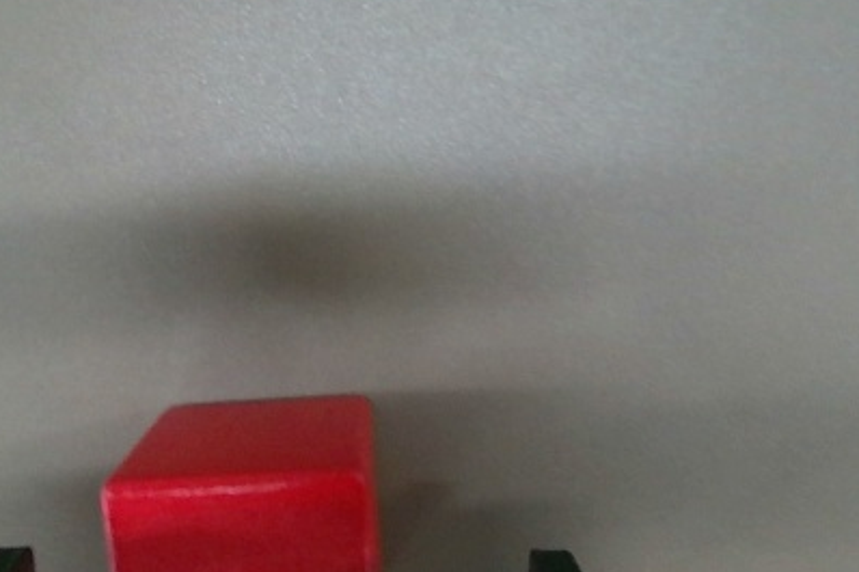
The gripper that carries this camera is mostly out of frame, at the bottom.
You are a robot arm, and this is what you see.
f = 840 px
<question>How far apart are the jaw tips and the red block at (249, 557) (mm)? Leave out the unit.</question>
<answer>13</answer>
